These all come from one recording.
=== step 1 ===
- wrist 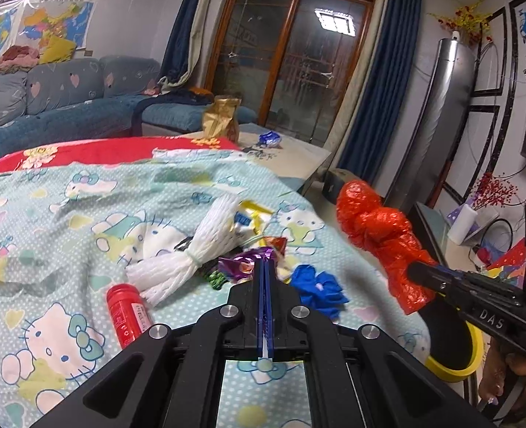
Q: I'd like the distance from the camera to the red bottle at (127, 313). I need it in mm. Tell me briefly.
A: Somewhere near 145 mm.
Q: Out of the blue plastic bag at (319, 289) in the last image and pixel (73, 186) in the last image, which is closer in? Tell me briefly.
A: That would be the blue plastic bag at (319, 289) in the last image.
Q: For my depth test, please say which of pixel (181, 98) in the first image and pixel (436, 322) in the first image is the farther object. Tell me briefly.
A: It's pixel (181, 98) in the first image.
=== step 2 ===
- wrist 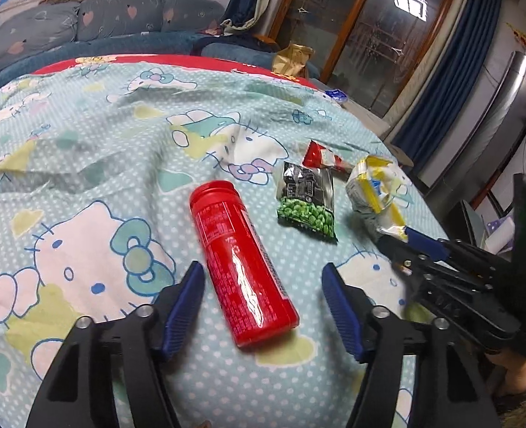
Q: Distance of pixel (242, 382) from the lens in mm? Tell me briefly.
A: 83 mm, roughly.
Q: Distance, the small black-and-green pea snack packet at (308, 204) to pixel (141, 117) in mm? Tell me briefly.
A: Straight line: 174 mm.
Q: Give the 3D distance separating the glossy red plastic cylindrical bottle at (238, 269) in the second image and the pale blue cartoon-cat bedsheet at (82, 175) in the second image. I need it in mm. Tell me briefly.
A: Somewhere around 133 mm.
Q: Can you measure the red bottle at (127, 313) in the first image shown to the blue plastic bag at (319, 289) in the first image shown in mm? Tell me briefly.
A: I get 178 mm.
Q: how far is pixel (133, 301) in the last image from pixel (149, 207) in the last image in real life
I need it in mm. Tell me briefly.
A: It comes to 57 mm.
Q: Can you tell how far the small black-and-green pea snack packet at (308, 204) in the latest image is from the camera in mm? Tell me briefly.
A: It's 163 mm away.
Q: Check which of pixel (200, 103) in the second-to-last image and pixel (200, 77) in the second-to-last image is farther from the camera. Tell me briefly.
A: Pixel (200, 77) in the second-to-last image.
